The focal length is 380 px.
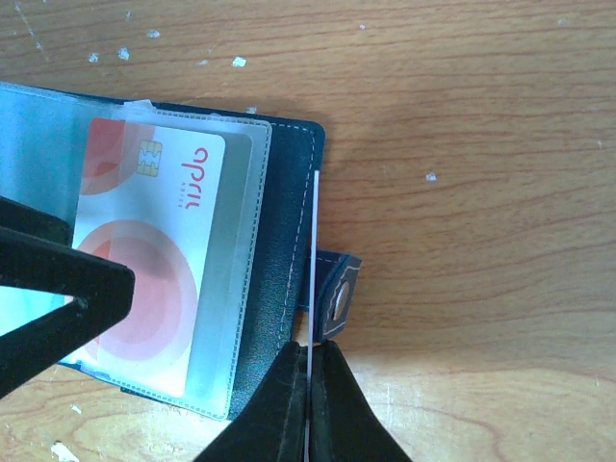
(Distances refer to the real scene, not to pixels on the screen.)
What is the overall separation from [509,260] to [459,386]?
0.143 ft

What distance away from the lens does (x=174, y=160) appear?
0.391 feet

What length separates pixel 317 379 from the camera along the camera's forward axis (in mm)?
70

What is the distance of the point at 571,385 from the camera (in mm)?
115

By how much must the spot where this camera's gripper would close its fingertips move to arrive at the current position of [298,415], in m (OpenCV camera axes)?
(-0.003, -0.003, -0.036)

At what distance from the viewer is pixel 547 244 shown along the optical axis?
0.11 m

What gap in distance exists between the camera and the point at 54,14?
0.463ft

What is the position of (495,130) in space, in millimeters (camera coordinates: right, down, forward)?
(58, -31, 116)

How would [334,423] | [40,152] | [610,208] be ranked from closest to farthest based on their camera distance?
[334,423]
[610,208]
[40,152]

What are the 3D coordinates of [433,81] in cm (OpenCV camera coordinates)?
(4.0, -4.7, 11.8)

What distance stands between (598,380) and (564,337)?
16 millimetres

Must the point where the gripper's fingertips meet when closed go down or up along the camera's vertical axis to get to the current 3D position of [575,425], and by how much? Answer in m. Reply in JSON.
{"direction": "down", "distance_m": 0.028}

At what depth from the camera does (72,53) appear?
0.14m

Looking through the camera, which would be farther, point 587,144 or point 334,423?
point 587,144

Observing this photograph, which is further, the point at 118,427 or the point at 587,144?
the point at 118,427

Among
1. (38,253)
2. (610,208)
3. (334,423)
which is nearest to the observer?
(334,423)

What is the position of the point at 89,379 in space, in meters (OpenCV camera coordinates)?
(-0.084, 0.058, 0.144)

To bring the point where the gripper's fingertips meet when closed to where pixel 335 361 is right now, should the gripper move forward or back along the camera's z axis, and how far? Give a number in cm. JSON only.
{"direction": "back", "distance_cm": 1.7}

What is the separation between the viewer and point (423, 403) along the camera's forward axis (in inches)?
4.84

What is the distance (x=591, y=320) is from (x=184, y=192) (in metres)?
0.13

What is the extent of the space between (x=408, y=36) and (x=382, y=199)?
53 millimetres

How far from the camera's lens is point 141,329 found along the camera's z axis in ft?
0.41

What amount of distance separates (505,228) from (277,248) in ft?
0.23

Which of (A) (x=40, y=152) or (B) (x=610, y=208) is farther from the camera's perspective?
(A) (x=40, y=152)

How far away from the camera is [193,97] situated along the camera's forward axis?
13.2 cm

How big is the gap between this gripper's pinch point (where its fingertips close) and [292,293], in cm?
2.8

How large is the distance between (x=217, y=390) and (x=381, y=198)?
0.267 feet
